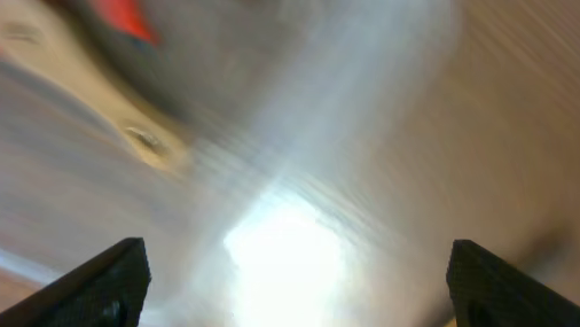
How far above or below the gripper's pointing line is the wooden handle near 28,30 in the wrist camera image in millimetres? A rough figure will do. up 34 mm
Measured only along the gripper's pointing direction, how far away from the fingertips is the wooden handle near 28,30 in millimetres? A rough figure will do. 123 mm
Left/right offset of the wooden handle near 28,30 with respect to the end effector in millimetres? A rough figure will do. left 140 mm
